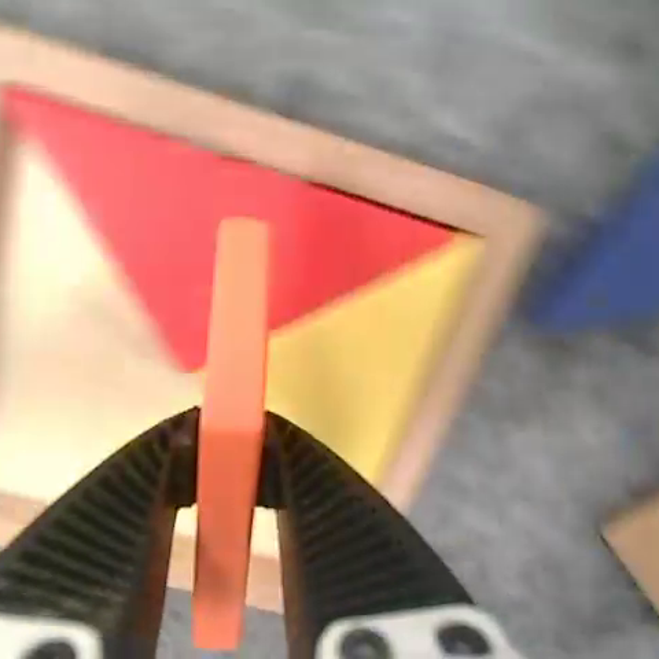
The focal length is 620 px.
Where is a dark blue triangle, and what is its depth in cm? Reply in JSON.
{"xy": [630, 273], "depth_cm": 13.3}
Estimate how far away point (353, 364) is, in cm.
14.1
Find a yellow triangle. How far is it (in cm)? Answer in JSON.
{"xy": [349, 367], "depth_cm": 14.1}
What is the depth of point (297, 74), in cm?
12.7
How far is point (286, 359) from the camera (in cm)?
14.0
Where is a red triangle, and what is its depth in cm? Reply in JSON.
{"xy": [157, 192], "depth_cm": 12.6}
